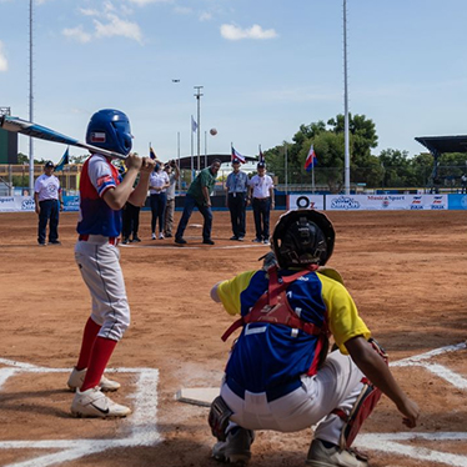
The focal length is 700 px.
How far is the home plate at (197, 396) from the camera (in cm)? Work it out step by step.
Edges: (175, 394), (218, 394)
Physical size ≈ 30.3 cm
Size in the image = 218 - 175 = 43 px
Depth = focal length * physical size / size in the image = 700 * 30.3 / 43 = 493.3 cm
